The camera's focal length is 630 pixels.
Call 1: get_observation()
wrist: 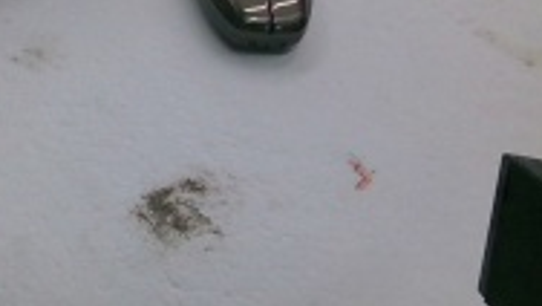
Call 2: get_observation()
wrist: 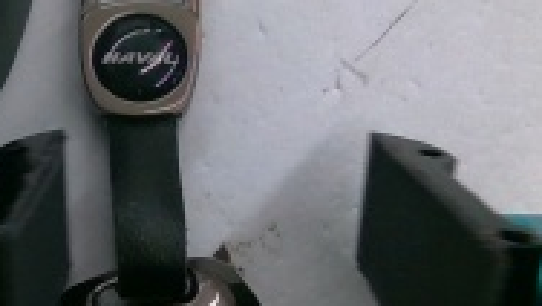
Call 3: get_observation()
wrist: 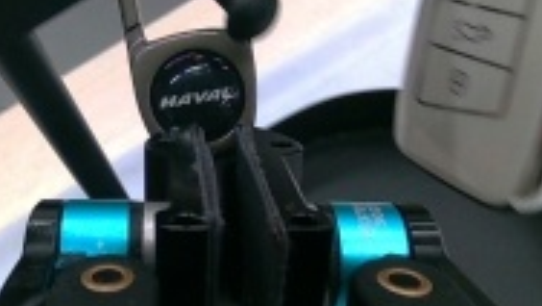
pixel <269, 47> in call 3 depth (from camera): 352 millimetres
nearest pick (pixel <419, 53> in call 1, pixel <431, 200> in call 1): pixel <431, 200> in call 1
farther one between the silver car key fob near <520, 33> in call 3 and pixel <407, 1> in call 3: pixel <407, 1> in call 3
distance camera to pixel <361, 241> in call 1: 177 millimetres
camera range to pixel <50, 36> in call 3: 1218 millimetres
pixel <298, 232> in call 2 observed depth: 113 millimetres
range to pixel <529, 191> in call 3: 135 millimetres
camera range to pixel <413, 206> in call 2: 84 millimetres
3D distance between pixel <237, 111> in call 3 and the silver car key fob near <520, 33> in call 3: 55 millimetres
